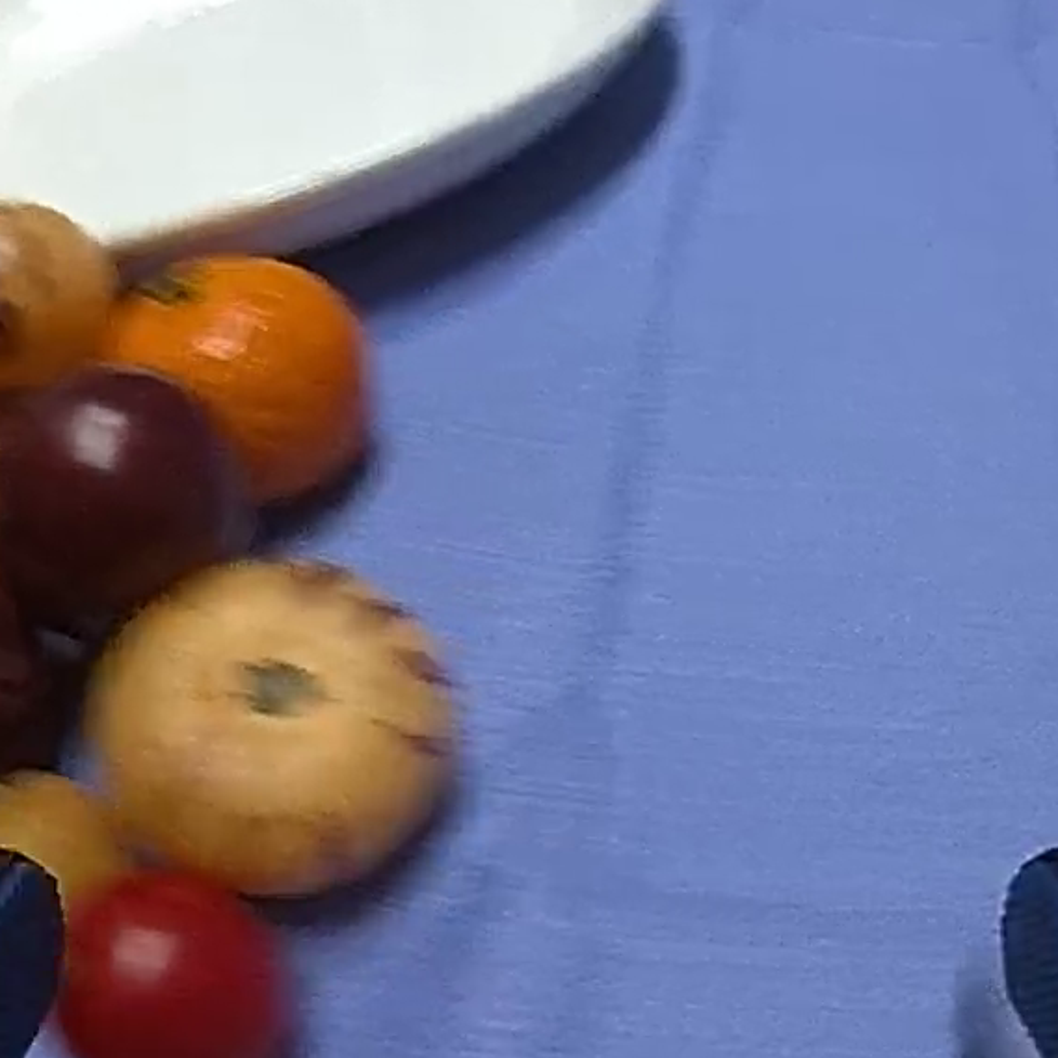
### If someone blew on the big pale ribbed fruit at (272, 726) from the side facing the middle of the photo, which way would it drift in the image, right or left?
Left.

### If your eyes travel down the frame, which of the big pale ribbed fruit at (272, 726) or the red tomato at (170, 995) is the final one they meet?
The red tomato.

